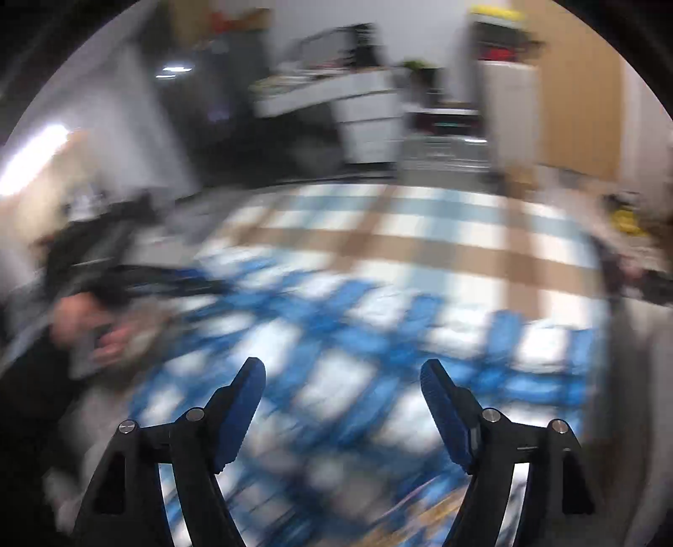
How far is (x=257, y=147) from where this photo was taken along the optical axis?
1653 millimetres

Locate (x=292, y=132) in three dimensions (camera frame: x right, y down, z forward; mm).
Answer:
(-399, -1206, 1699)

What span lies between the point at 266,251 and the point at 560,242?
0.481m

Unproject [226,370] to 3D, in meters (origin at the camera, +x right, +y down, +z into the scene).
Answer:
(-0.136, 0.093, 0.269)

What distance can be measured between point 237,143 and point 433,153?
1490 mm

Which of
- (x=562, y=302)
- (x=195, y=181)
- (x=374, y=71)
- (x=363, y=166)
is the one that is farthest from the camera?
(x=195, y=181)

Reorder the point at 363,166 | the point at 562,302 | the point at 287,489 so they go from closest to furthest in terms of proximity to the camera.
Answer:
the point at 287,489, the point at 562,302, the point at 363,166

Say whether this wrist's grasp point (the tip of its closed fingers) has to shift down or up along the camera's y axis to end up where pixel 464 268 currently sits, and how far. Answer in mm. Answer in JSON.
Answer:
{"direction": "up", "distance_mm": 63}

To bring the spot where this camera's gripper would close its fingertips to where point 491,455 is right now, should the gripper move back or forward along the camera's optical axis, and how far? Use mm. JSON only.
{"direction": "back", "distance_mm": 75}

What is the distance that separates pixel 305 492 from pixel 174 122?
2886mm

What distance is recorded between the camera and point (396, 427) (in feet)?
0.618

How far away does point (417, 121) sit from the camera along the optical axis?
1.101 meters

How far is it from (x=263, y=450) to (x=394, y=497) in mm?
122

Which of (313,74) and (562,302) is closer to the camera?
(562,302)

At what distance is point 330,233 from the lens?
42.8cm

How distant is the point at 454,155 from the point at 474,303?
3.484 ft

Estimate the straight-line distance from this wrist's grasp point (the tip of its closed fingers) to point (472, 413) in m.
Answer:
0.071

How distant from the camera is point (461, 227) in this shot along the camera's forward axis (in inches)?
14.06

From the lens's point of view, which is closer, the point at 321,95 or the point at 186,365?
the point at 186,365

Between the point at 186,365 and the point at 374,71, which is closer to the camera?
the point at 186,365

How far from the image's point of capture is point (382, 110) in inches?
47.55

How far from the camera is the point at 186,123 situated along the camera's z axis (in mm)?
1720

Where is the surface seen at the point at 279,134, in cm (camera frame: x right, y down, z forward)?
(-49.5, -118.9, 168.9)

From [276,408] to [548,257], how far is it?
0.379 m

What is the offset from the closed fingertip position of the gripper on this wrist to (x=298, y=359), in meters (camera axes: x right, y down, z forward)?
(-0.048, 0.035, 0.131)

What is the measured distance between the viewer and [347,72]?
1099 millimetres

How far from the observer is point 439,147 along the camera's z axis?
40.74 inches
